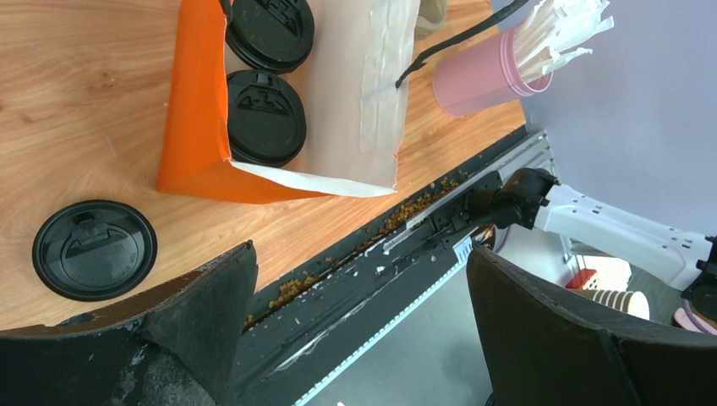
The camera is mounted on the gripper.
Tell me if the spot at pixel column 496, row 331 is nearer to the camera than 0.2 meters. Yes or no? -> Yes
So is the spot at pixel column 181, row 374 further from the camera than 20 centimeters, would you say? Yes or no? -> No
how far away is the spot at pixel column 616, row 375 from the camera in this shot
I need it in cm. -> Approx. 6.1 centimeters
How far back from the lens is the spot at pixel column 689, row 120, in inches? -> Approx. 24.5 inches
